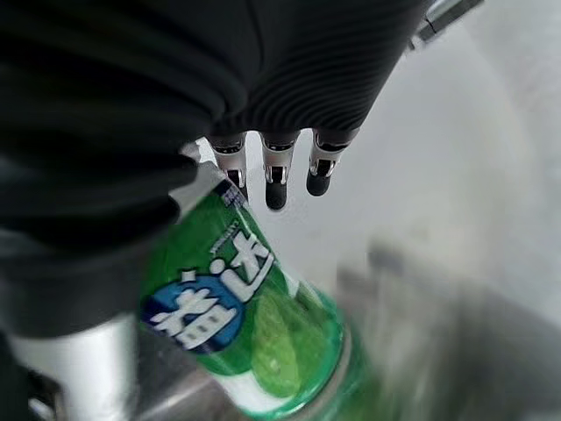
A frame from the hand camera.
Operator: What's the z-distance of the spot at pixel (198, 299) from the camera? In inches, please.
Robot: Approximately 3.3 in.
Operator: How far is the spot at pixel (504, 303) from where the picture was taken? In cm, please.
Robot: Approximately 12.2 cm.
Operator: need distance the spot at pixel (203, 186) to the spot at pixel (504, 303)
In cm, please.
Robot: Approximately 13.9 cm.
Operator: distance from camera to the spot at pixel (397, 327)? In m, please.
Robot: Approximately 0.144 m.
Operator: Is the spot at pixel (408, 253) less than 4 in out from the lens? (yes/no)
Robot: No.
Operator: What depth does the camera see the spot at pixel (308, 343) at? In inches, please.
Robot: Approximately 3.8 in.
